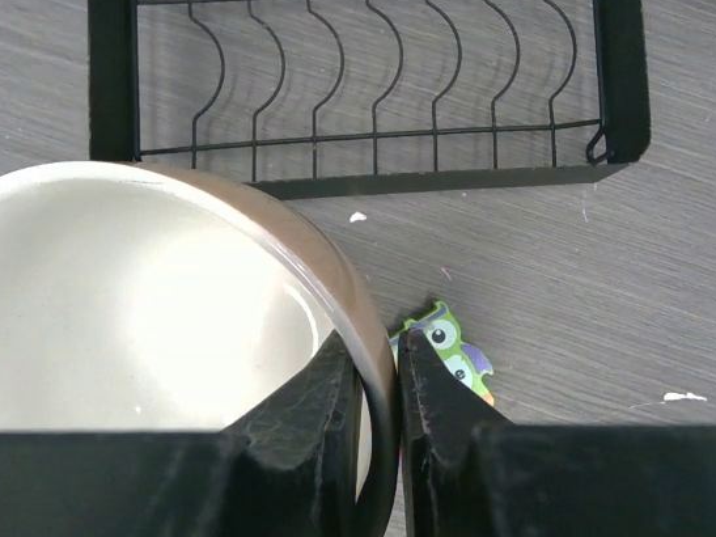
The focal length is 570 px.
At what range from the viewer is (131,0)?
335mm

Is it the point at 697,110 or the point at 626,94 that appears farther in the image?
the point at 697,110

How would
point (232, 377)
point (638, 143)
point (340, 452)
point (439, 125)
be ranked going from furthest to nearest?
point (439, 125)
point (638, 143)
point (232, 377)
point (340, 452)

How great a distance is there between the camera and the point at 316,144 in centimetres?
33.6

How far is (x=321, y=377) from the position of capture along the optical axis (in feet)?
0.342

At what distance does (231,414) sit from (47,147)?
27.0cm

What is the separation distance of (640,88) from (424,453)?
11.11 inches

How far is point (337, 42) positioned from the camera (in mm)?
341

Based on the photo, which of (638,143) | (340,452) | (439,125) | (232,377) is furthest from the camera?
(439,125)

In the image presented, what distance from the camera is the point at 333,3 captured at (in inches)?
13.49

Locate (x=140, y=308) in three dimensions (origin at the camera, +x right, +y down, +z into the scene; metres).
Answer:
(-0.064, 0.012, 0.171)

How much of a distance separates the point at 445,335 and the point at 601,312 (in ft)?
0.337

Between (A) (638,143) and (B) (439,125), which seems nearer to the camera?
(A) (638,143)

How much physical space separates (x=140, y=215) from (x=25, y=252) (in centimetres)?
2.8

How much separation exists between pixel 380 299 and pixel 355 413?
0.783 ft

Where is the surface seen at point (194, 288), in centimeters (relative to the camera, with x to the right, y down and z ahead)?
(-4.8, 0.6, 17.0)

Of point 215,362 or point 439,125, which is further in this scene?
point 439,125

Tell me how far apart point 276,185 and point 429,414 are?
9.88 inches

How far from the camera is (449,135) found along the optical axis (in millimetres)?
337

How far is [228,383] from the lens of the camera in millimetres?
176

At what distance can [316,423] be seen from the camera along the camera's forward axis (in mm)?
84

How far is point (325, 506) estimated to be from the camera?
70 mm

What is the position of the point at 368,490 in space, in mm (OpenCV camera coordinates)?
(2, 47, 119)
